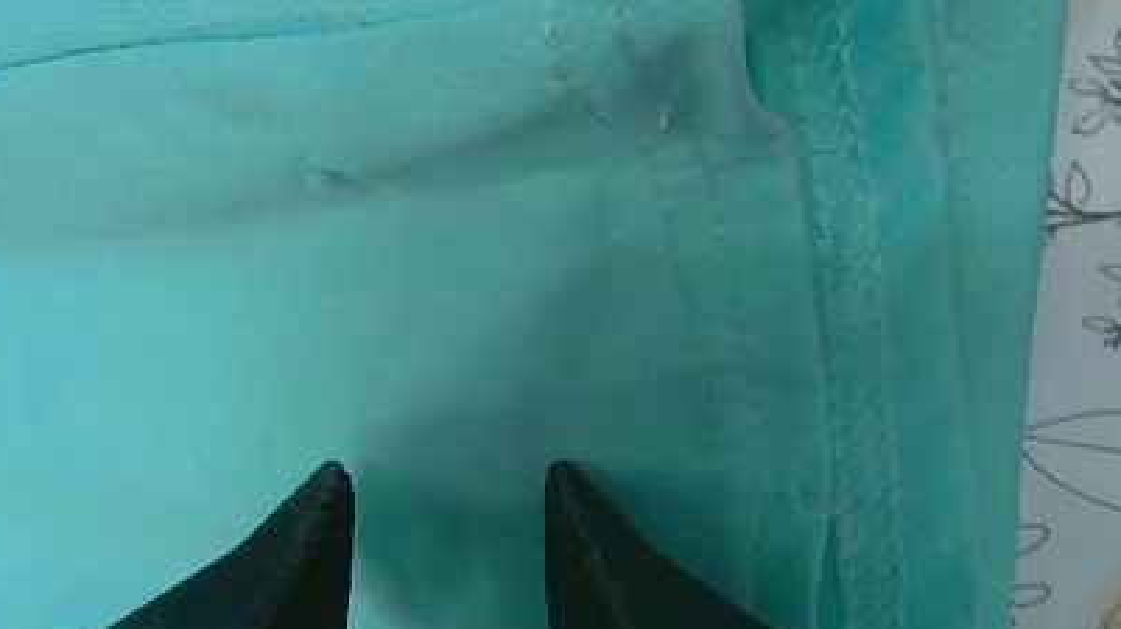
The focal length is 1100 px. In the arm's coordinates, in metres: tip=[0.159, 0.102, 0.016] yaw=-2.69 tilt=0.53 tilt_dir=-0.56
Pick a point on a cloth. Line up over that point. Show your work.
Cloth: pixel (129, 96)
Going straight down, the gripper lands at: (465, 458)
Gap right in the picture ≈ -0.041 m
Gap up in the picture ≈ 0.051 m
Picture right, in the arm's axes = (cos(yaw), sin(yaw)) = (cos(-2.69), sin(-2.69)) = (-0.900, -0.436)
Picture up, in the arm's axes = (-sin(yaw), cos(yaw)) = (0.436, -0.900)
Move = gap right × picture right + gap up × picture up = -0.041 × (-0.900, -0.436) + 0.051 × (0.436, -0.900) = (0.059, -0.028) m
Target = tip + move = (0.159, 0.102) + (0.059, -0.028) = (0.218, 0.074) m
Distance to move = √(0.059² + (-0.028)²) = 0.065 m
Lined up already (within 0.02 m)? 0.065 ≥ 0.02, so no
